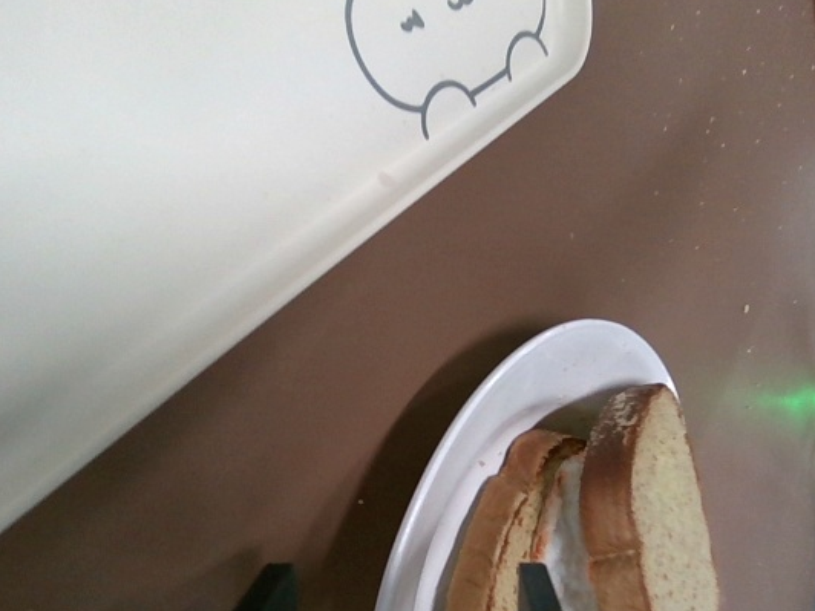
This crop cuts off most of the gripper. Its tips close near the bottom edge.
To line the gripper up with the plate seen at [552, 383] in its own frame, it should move 5.4 cm right and 4.9 cm up.
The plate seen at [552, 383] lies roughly 10.6 cm from the fingertips.
